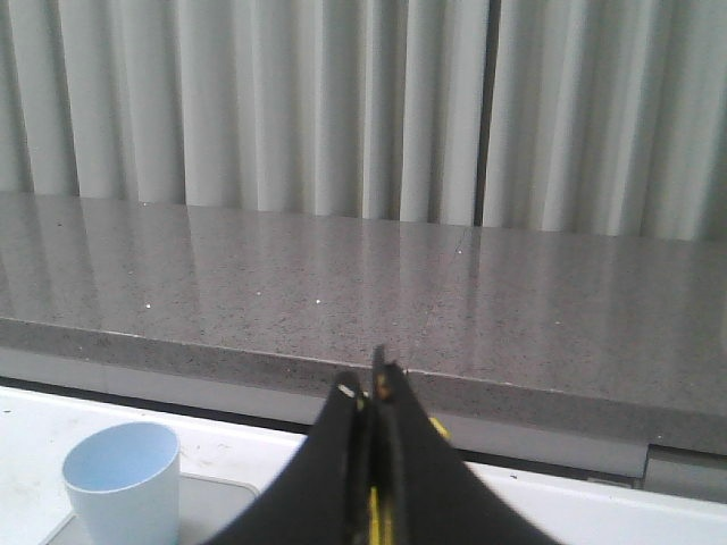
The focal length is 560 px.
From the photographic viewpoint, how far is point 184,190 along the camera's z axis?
1375 millimetres

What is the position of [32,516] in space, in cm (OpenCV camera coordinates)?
(-29.0, 22.7, 49.8)

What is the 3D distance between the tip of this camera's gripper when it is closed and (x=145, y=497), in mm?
308

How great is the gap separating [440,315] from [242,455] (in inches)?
11.09

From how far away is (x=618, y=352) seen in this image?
1.968 ft

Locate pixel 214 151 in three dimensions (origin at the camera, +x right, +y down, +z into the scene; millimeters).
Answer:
(-335, -248, 1286)

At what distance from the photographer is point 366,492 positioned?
9.1 centimetres

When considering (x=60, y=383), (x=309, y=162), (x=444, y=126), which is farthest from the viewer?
(x=309, y=162)

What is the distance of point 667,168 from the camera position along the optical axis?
41.87 inches

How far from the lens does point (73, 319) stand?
67.5 cm

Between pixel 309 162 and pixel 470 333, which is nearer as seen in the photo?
pixel 470 333

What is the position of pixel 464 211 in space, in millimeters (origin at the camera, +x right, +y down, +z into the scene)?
(215, -99, 1156)

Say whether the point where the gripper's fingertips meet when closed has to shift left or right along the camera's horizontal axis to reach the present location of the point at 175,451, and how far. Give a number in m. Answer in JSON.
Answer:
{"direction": "left", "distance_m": 0.132}

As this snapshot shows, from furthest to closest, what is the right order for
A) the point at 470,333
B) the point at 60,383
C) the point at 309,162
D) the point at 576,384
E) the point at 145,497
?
the point at 309,162, the point at 60,383, the point at 470,333, the point at 576,384, the point at 145,497

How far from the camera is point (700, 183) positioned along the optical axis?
1.023 meters

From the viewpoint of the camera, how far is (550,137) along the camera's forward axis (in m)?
1.074

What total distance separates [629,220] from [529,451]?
682mm

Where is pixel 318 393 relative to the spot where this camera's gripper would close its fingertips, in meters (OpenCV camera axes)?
(-0.047, 0.109, 0.475)

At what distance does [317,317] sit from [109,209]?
0.785m

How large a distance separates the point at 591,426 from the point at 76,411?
1.846 feet

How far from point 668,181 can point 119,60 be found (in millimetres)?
1195

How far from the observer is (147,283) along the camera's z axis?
2.603 feet

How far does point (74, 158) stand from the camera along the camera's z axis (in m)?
1.422

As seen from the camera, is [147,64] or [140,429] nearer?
[140,429]

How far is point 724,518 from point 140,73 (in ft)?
4.229

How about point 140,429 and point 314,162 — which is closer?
point 140,429

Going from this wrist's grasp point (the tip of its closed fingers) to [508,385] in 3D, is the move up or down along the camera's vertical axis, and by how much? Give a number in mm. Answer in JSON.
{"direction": "down", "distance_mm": 88}
